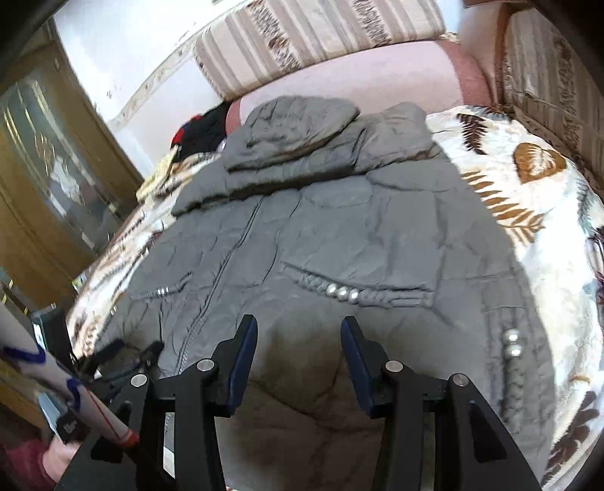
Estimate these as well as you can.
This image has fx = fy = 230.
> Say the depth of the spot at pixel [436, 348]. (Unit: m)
0.108
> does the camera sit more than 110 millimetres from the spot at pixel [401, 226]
yes
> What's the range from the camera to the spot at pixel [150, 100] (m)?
0.811
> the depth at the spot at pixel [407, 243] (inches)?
6.7
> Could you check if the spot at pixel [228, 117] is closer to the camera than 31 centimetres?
no
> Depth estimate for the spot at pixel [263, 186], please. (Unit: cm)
32.4
